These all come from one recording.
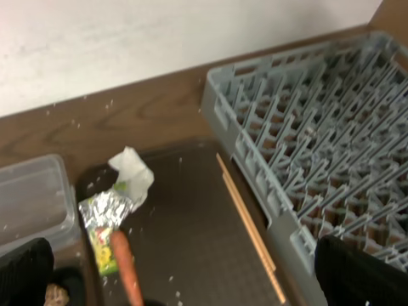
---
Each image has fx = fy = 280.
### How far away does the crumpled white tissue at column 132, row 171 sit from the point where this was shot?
Looks like 52.3 centimeters.

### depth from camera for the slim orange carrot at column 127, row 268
Estimated at 41.9 centimeters.

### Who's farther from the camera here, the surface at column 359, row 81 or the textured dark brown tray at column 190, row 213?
I think the surface at column 359, row 81.

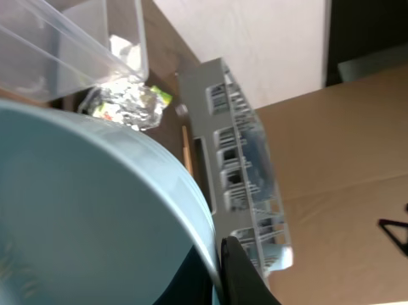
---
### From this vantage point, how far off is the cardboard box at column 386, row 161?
Estimated at 97.7 centimeters.

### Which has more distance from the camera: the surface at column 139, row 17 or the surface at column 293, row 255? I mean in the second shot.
The surface at column 293, row 255 is the farther one.

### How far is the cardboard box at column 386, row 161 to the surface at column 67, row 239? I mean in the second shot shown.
Somewhere around 111.9 centimeters.

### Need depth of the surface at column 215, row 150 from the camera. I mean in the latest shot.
The depth is 52.4 centimeters.

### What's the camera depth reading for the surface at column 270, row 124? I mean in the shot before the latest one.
61.7 centimeters.

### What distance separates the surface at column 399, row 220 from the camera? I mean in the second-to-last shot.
It's 52.8 centimeters away.

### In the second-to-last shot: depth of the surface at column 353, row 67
About 72.8 centimeters from the camera.

